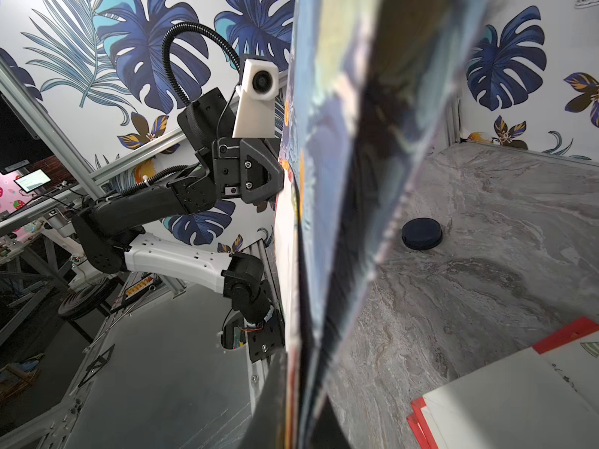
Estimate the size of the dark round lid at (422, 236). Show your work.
Actual size: about 7.7 cm
Opposite edges: (422, 217), (422, 250)
Apparent size = 250 - 217 = 33 px
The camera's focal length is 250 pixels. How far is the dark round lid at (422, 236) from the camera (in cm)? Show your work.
Distance = focal length * actual size / apparent size = 250 * 7.7 / 33 = 58.3 cm
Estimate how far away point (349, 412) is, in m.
0.365
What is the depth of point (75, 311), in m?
1.380
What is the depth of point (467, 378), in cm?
33.7
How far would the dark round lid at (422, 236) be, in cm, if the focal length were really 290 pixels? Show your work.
Distance = focal length * actual size / apparent size = 290 * 7.7 / 33 = 67.7 cm
